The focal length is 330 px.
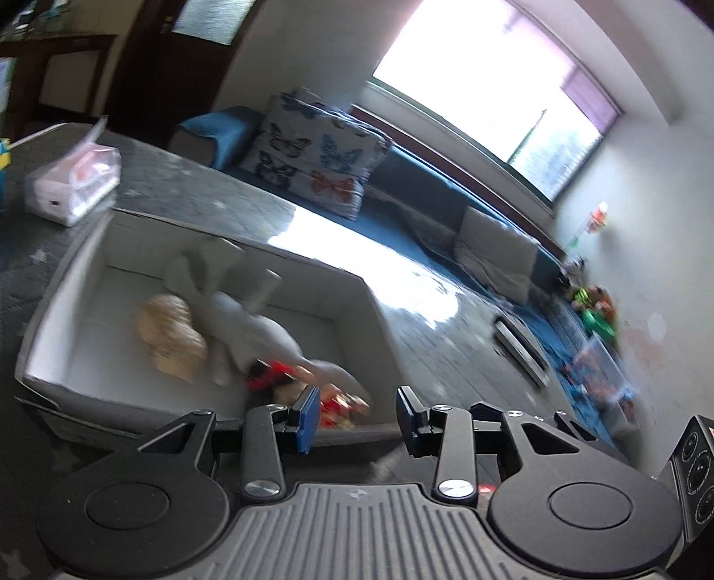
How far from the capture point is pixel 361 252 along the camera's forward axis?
558 mm

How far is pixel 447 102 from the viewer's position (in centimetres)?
219.0

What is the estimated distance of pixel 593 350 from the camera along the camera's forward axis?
1.577m

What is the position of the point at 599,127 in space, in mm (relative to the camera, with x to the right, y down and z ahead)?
(2206, -1702, 2090)

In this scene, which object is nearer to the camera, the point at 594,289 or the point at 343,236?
the point at 343,236

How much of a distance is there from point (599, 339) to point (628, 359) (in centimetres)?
33.7

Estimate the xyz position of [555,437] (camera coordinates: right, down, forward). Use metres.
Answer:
(0.052, 0.033, 0.073)

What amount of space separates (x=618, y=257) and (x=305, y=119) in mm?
2241

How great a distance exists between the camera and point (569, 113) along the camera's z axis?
211.2 cm

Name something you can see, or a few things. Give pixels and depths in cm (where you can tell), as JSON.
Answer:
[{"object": "tissue pack", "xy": [74, 179]}, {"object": "white open box", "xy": [63, 286]}, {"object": "butterfly cushion", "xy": [313, 156], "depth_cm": 141.6}, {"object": "red bow", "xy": [280, 367], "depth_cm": 21.8}, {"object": "tan plush toy", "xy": [172, 337], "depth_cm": 20.8}, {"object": "grey plush toy", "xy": [250, 312], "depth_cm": 26.8}]

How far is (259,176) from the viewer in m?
1.356

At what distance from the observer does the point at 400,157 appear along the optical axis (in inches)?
66.45

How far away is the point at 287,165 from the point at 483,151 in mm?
1799

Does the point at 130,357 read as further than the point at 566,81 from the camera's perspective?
No

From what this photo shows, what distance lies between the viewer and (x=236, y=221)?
433 millimetres

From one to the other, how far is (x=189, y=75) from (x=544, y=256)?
2653 millimetres

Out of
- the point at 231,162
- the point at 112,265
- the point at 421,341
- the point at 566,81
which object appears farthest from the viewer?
the point at 566,81

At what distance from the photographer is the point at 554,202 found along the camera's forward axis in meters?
2.638
